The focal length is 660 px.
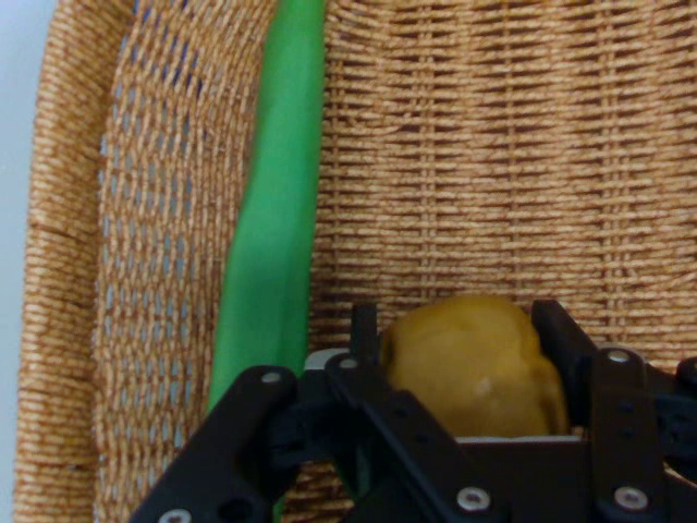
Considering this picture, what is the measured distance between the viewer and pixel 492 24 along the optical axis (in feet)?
0.75

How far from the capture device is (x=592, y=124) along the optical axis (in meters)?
0.21

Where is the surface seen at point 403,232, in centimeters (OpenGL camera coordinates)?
(1.9, 1.0, -22.8)

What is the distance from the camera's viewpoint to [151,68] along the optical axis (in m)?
0.22

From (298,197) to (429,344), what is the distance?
0.228 feet

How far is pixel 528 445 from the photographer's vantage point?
0.387 feet

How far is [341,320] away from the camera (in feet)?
0.74

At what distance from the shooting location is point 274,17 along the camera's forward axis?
0.23m

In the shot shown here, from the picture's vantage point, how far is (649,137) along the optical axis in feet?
0.69

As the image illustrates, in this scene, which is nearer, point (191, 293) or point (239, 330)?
point (239, 330)

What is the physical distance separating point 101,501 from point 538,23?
20.5cm

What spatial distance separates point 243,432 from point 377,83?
0.498 feet

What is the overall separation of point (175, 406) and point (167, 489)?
4.47 inches

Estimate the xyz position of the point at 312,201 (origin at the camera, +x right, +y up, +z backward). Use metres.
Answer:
(-0.012, 0.020, -0.215)

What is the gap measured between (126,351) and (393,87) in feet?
0.42

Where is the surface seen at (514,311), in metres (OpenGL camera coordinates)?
(0.045, -0.014, -0.180)

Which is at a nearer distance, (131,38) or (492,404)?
(492,404)

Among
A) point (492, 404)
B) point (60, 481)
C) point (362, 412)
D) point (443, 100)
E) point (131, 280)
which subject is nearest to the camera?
point (362, 412)

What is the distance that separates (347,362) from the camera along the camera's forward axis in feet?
0.48

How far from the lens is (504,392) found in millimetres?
158

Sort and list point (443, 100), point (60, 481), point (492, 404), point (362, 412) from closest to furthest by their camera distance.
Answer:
1. point (362, 412)
2. point (492, 404)
3. point (60, 481)
4. point (443, 100)

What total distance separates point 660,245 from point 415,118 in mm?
89

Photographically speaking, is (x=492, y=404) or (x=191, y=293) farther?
(x=191, y=293)
